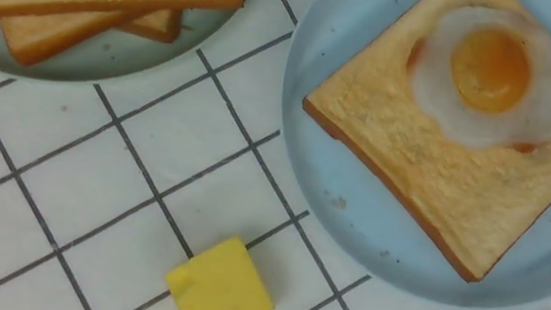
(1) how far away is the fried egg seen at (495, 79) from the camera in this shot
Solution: Its depth is about 16.1 inches.
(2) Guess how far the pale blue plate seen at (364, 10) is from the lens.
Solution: It's about 17.1 inches away.
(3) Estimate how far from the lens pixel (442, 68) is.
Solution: Estimated at 16.1 inches.
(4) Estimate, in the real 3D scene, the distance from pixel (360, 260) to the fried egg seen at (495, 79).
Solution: I get 4.2 inches.
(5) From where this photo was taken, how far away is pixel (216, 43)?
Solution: Somewhere near 16.8 inches.
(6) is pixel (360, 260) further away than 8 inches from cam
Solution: Yes.
